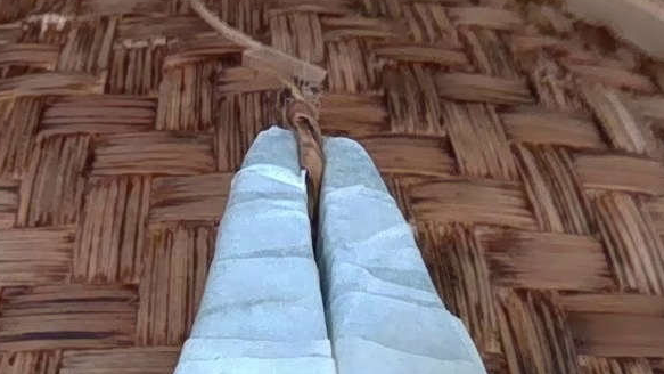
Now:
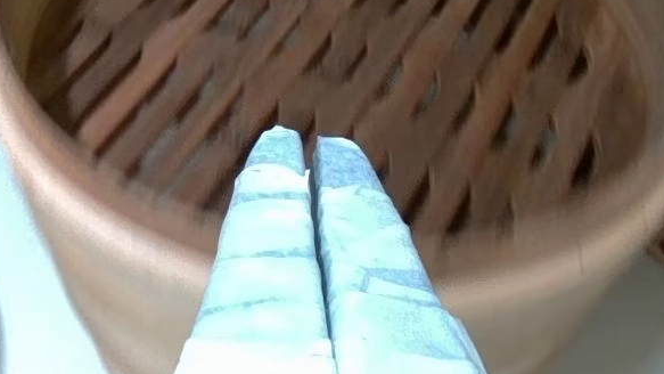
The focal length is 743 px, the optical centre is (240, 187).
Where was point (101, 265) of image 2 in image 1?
out of view
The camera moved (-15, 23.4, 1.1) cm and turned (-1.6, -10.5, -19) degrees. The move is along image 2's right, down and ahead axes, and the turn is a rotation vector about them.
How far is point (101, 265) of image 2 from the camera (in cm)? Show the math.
Same point in image 1: out of view, so can't triangulate
Estimated depth ≈ 23.0 cm
